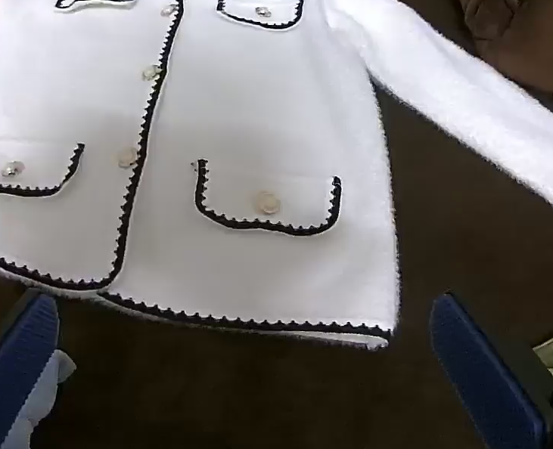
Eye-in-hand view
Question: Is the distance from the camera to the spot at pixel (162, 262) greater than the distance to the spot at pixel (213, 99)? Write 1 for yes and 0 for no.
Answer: 0

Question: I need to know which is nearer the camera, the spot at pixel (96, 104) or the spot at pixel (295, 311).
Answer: spot at pixel (295, 311)

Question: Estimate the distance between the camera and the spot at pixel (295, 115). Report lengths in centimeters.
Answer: 46.9

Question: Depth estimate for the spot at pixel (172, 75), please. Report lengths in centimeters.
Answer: 47.6

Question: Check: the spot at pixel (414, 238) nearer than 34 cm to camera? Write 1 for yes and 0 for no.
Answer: 0

